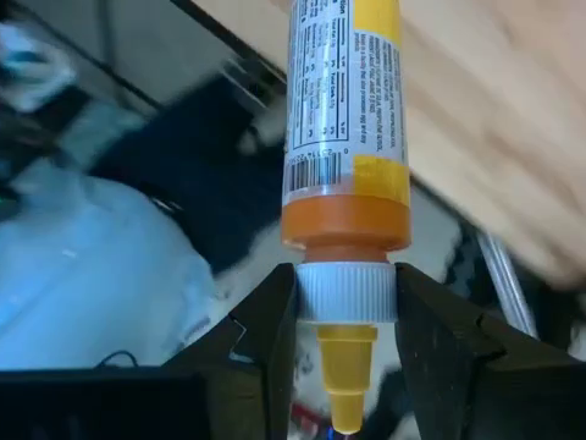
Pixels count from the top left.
Could you work out the distance between the orange-and-yellow food coloring bottle at (x=343, y=111) and point (x=460, y=193)? (Unit: cm) Return JSON.
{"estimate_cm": 38.1}
What's the z-distance of point (x=283, y=383) from the camera? (Unit: cm) Return JSON.
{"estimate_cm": 7.8}
Camera distance of the orange-and-yellow food coloring bottle at (x=343, y=111)? (Unit: cm) Return JSON.
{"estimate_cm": 10.1}
what's the real distance point (x=308, y=258) to point (x=396, y=100)
(Unit: cm) Return JSON.
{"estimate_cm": 4.9}
Give me the depth of point (x=308, y=258). (Unit: cm) Return JSON.
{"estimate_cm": 10.0}
checking depth order, point (x=460, y=193) or point (x=398, y=109) nearer the camera? Return JSON.
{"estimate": "point (x=398, y=109)"}
What's the camera's distance to point (x=347, y=256)? (Unit: cm) Return JSON.
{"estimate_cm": 9.6}
depth check: point (x=396, y=100) beyond point (x=434, y=347)? Return JSON.
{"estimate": true}
